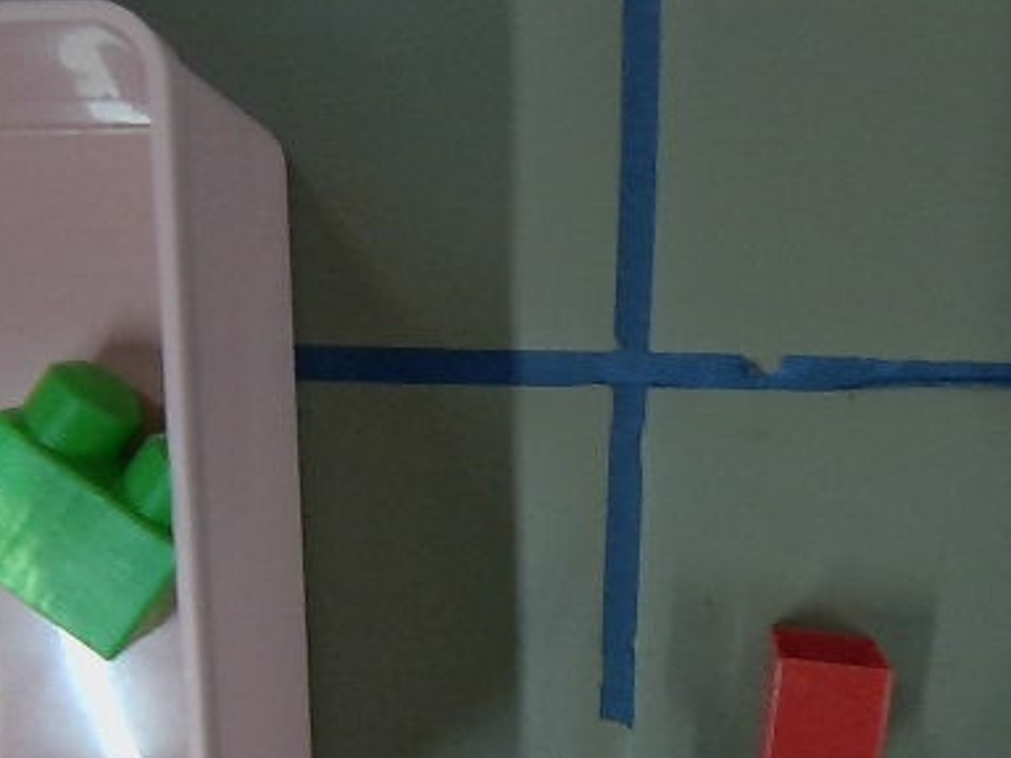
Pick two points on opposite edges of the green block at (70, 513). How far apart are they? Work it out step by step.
Physical size ~ 5.6 cm
Opposite edges: (13, 594), (138, 418)
Apparent size = sqrt((138 - 13)**2 + (594 - 418)**2) = 216 px
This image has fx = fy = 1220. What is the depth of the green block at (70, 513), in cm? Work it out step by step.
Distance from the camera = focal length * physical size / apparent size = 1220 * 5.6 / 216 = 31.6 cm
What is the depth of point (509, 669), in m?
0.35
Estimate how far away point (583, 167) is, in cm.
32.7
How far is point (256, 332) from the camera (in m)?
0.30
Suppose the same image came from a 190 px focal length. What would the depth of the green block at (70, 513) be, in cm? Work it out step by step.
Distance from the camera = focal length * physical size / apparent size = 190 * 5.6 / 216 = 4.9 cm
